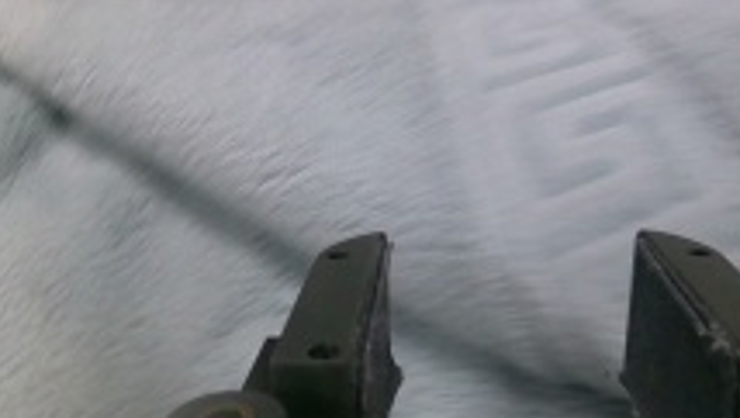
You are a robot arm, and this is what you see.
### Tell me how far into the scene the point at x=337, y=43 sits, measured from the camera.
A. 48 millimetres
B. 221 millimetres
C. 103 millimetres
B.

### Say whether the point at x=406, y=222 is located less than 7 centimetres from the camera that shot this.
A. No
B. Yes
A.

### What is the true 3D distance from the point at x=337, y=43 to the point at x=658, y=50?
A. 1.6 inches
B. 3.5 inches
B.

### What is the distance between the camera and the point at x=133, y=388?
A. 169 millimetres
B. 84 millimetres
A.

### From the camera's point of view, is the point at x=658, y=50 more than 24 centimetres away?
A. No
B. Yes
A.

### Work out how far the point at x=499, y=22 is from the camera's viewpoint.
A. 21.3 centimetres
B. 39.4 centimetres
A.

